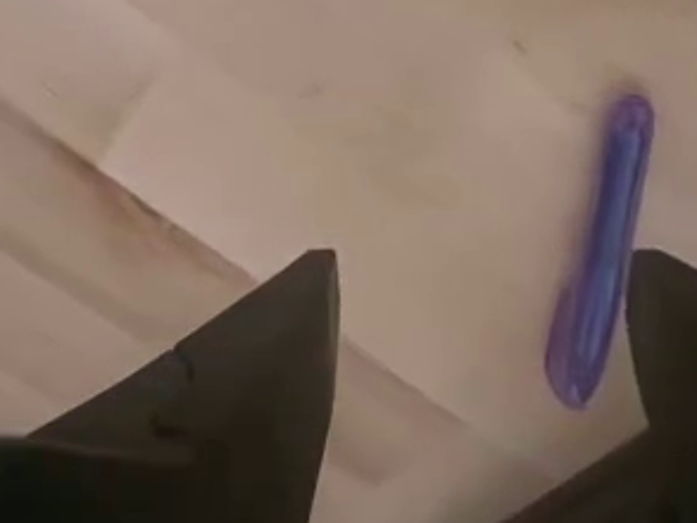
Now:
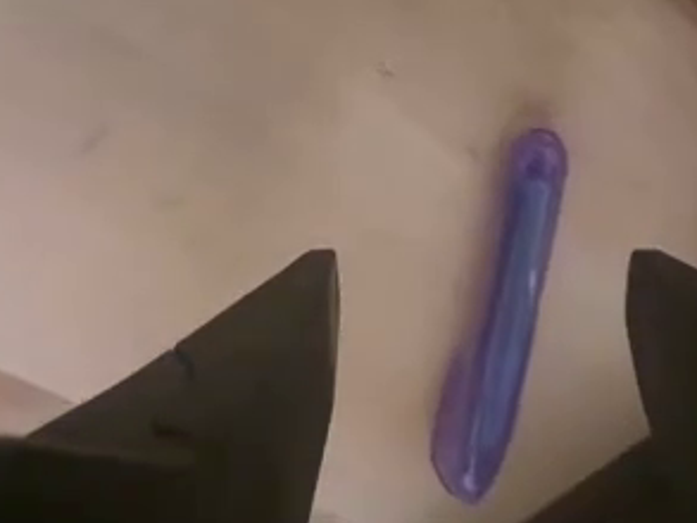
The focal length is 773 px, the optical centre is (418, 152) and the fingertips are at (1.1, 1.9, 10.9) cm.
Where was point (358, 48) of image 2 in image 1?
[497, 31]
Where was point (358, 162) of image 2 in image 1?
[497, 115]
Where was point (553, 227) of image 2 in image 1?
[643, 175]
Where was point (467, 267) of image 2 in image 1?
[577, 203]
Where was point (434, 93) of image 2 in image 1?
[554, 65]
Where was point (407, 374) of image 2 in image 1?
[528, 290]
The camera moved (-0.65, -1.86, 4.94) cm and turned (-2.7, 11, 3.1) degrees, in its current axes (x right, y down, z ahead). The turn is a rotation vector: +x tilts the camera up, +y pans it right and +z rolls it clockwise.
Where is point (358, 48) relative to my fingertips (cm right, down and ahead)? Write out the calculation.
Same point in image 1: (497, 31)
Lens distortion: small
With the camera's turn undone = (497, 31) rotated by (2.7, -11, -3.1) degrees = (340, -7)
Parallax in y = -7 - 48 = -55 px
Pixels from centre = -7 - 152 = -159 px
Depth = (focal length × move down - pixels from centre × move ahead) / parallax = (773 × (-1.86) - (-159) × 4.94) / (-55) = (-1437.78 - (-785.46)) / (-55) = -652.32 / (-55) = 11.9 cm
Right of the camera = (x - centre x) × depth / focal length = (358 - 418) × 11.9 / 773 = -0.9 cm
Down from the camera = (y - centre y) × depth / focal length = (48 - 152) × 11.9 / 773 = -1.6 cm
From the fingertips = (right, down, depth) - fingertips = (-0.9, -1.6, 11.9) - (1.1, 1.9, 10.9) = (-2.0, -3.5, 1.0) cm
Is that point where the fingertips would close? no
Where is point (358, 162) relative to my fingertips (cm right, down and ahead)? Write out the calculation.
Same point in image 1: (497, 115)
Lens distortion: small
With the camera's turn undone = (497, 115) rotated by (2.7, -11, -3.1) degrees = (345, 78)
Parallax in y = 78 - 162 = -84 px
Pixels from centre = 78 - 152 = -74 px
Depth = (focal length × move down - pixels from centre × move ahead) / parallax = (773 × (-1.86) - (-74) × 4.94) / (-84) = (-1437.78 - (-365.56)) / (-84) = -1072.22 / (-84) = 12.8 cm
Right of the camera = (x - centre x) × depth / focal length = (358 - 418) × 12.8 / 773 = -1.0 cm
Down from the camera = (y - centre y) × depth / focal length = (162 - 152) × 12.8 / 773 = 0.2 cm
From the fingertips = (right, down, depth) - fingertips = (-1.0, 0.2, 12.8) - (1.1, 1.9, 10.9) = (-2.1, -1.7, 1.9) cm
Is that point where the fingertips would close? no
